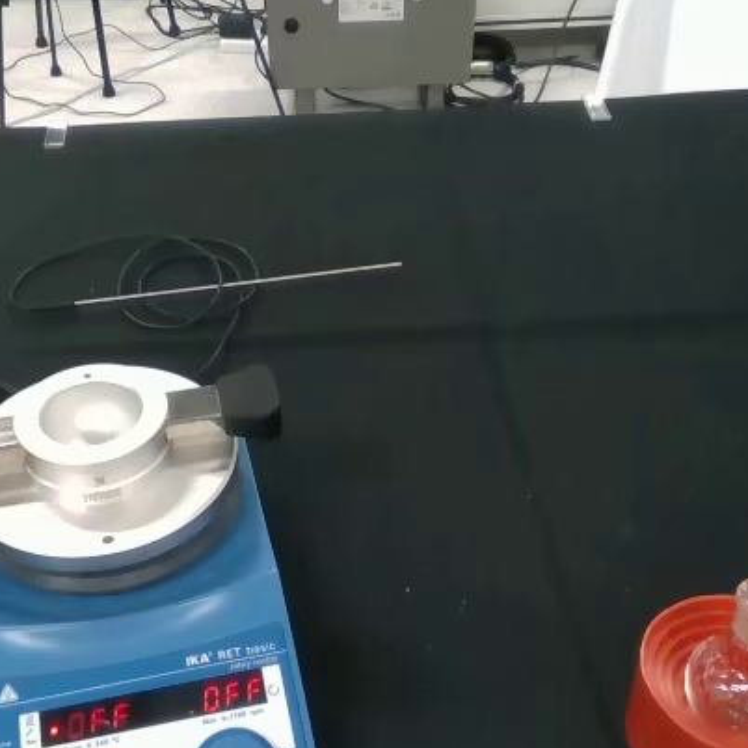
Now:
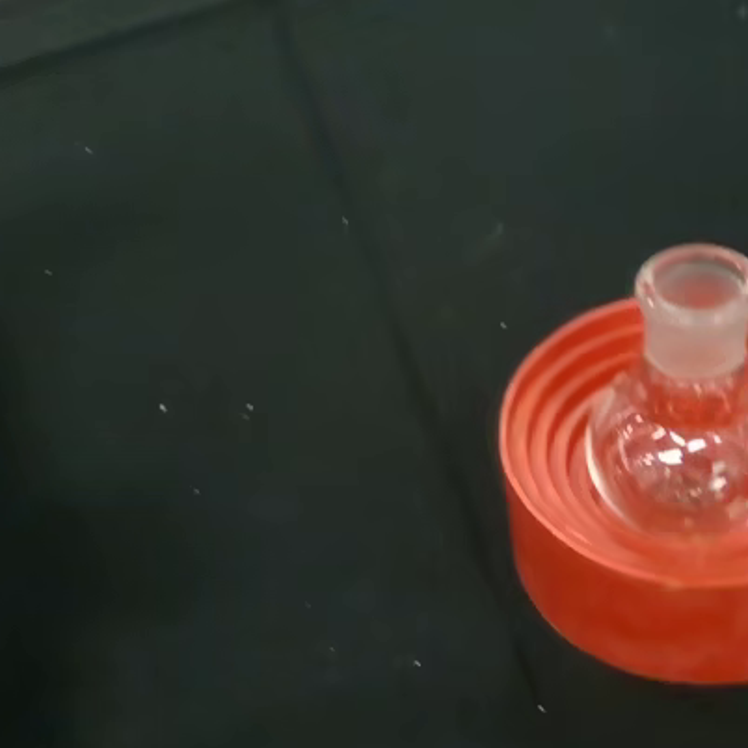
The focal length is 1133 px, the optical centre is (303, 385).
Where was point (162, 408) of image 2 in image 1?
[408, 588]
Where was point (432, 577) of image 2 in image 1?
[574, 730]
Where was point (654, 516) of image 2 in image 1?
[716, 719]
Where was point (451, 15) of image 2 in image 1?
[604, 374]
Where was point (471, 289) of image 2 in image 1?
[608, 560]
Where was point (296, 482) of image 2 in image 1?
[492, 655]
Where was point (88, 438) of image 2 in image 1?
[359, 597]
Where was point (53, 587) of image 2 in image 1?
[339, 684]
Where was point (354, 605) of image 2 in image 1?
[526, 736]
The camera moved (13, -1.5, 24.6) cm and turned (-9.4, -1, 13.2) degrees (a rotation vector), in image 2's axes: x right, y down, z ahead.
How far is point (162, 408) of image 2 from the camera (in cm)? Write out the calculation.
Same point in image 1: (408, 588)
Lens distortion: small
Without the rotation = (408, 588) rotated by (9.4, 1, -13.2) degrees = (448, 371)
Parallax in x = 448 - 162 = 286 px
Pixels from centre = 448 - 303 = 145 px
Depth = (focal length * move right - pixels from centre * move ahead) / parallax = (1133 * 13 - 145 * 24.6) / 286 = (14729 - 3567) / 286 = 11162 / 286 = 39.0 cm
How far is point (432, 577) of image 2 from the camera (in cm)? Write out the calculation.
Same point in image 1: (574, 730)
Lens distortion: small
Without the rotation = (574, 730) rotated by (9.4, 1, -13.2) degrees = (635, 467)
Parallax in x = 635 - 432 = 203 px
Pixels from centre = 635 - 303 = 332 px
Depth = (focal length * move right - pixels from centre * move ahead) / parallax = (1133 * 13 - 332 * 24.6) / 203 = (14729 - 8167.2) / 203 = 6561.8 / 203 = 32.3 cm
